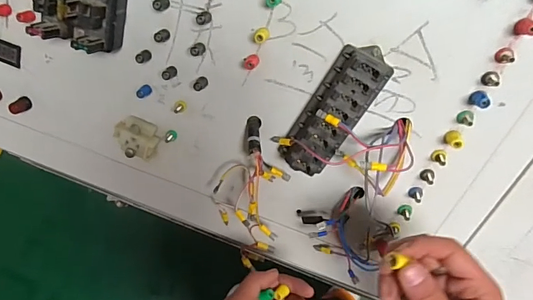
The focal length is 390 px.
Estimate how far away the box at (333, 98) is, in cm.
39.8
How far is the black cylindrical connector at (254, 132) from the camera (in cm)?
43.8
